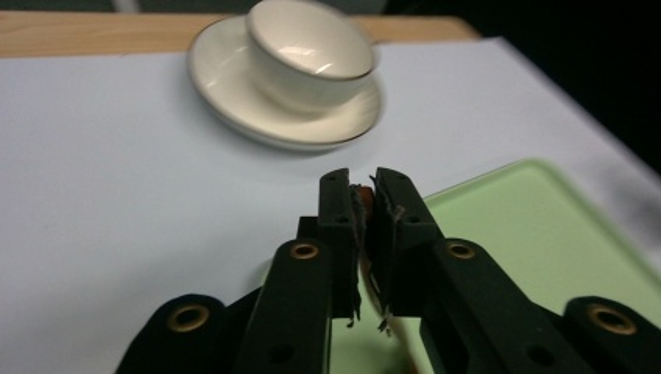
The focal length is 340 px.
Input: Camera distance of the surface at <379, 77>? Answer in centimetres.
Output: 41.6 cm
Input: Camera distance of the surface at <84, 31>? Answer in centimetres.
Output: 33.3 cm
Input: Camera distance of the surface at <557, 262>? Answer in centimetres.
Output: 32.4 cm
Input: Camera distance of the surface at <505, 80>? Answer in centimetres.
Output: 52.6 cm
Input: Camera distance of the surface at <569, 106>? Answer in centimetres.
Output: 54.8 cm
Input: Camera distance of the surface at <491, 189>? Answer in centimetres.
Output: 35.4 cm
